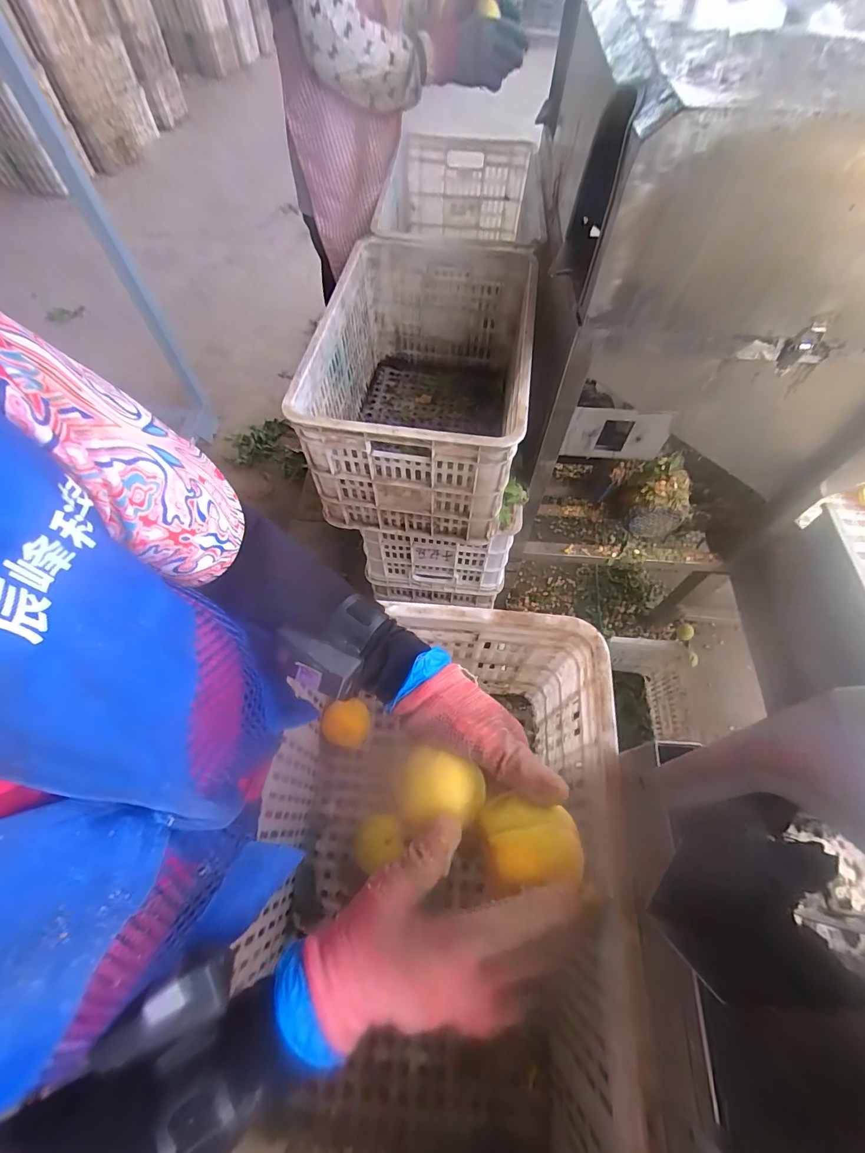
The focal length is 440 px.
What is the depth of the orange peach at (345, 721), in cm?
63.8
